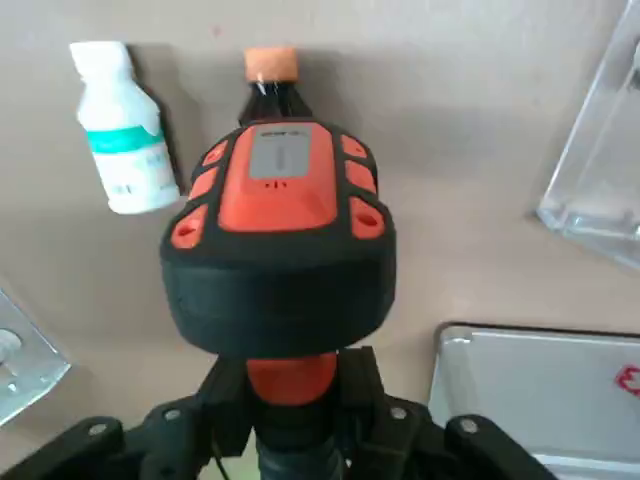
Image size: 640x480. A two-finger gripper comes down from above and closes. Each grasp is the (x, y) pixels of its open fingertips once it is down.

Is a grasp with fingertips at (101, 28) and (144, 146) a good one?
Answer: No

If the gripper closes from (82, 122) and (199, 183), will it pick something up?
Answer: Yes

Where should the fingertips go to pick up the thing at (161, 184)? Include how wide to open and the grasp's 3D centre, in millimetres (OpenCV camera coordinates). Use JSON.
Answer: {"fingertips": [[75, 101], [183, 100]], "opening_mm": 74, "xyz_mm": [-124, -91, 244]}

